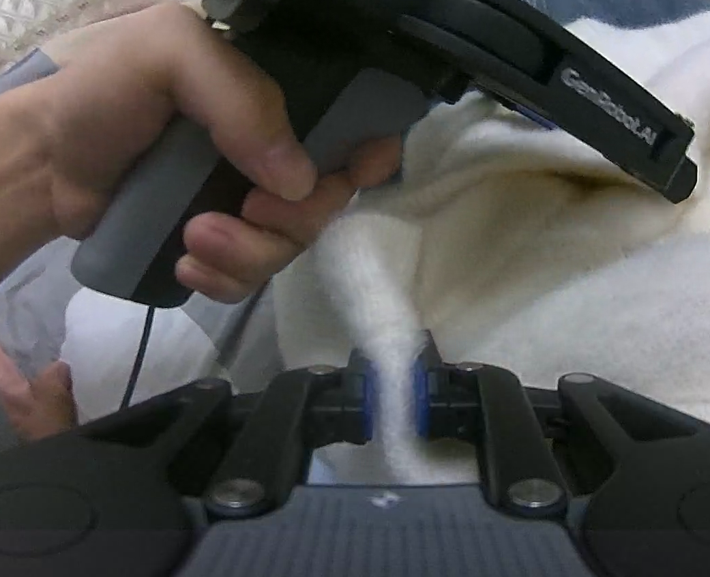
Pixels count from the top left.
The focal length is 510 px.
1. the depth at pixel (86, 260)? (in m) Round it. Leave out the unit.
0.15
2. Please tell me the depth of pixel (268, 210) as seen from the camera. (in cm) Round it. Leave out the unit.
15
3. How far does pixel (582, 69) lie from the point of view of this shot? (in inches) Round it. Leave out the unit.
4
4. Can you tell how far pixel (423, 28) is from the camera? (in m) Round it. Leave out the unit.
0.11
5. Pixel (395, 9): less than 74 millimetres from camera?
No
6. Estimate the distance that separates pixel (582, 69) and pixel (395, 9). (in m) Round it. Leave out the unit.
0.05
